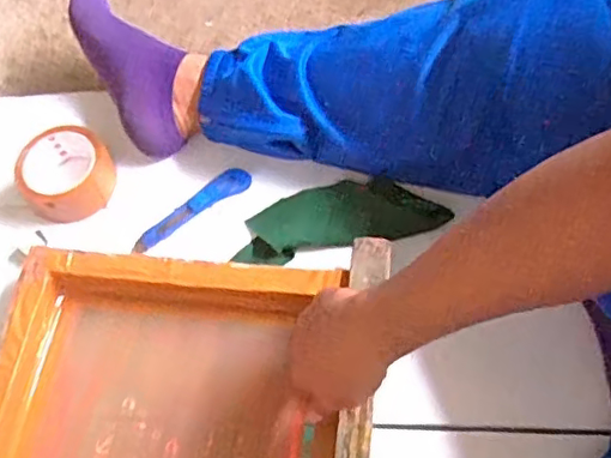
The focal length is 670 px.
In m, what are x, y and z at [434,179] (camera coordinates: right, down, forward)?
(0.132, -0.051, 0.687)

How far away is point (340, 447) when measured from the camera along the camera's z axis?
56.4 centimetres

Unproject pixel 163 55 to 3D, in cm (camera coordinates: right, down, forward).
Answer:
(-15.5, -18.9, 73.1)

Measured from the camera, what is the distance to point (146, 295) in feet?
2.19

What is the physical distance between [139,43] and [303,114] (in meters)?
0.21

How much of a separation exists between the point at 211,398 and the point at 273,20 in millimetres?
483

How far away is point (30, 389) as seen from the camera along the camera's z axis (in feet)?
2.09

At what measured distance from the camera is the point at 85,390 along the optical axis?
0.65m

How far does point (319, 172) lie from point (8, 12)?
499mm

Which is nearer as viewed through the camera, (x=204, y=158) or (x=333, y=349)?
(x=333, y=349)

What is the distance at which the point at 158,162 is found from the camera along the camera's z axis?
75.1cm

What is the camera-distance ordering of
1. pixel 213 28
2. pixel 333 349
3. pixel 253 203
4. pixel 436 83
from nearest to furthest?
pixel 333 349
pixel 436 83
pixel 253 203
pixel 213 28

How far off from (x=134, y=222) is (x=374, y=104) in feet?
0.96

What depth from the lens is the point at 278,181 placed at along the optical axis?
2.374ft

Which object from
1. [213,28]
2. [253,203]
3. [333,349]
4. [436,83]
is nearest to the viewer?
[333,349]

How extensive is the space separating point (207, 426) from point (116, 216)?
254mm

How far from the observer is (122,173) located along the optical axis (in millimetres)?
746

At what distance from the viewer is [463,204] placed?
0.70 m

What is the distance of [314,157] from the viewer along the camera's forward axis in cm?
70.9

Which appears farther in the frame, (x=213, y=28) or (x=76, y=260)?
(x=213, y=28)

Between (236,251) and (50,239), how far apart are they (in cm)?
20.2

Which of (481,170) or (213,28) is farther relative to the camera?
(213,28)

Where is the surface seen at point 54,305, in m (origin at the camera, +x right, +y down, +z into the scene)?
(-0.249, 0.075, 0.667)
